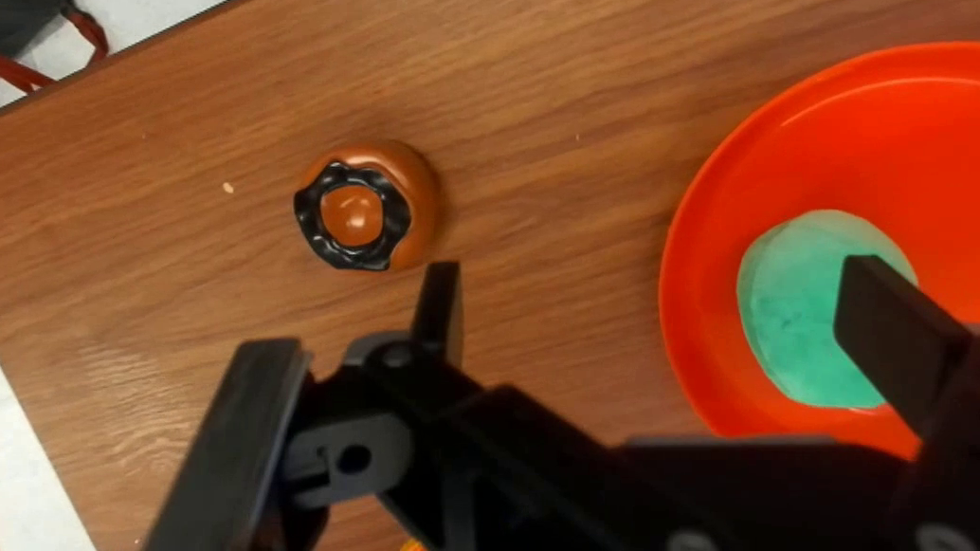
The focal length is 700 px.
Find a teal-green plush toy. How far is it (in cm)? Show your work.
Position in the image: (788, 284)
Edge pixels: (793, 399), (845, 213)
Size in pixels = √((845 - 793)² + (399 - 213)²) = 193 px
True size ≈ 7.1 cm
Distance from the camera = focal length × true size / size in pixels = 700 × 7.1 / 193 = 25.8 cm
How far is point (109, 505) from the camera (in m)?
0.404
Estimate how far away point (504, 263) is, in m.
0.317
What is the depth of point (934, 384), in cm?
12.8
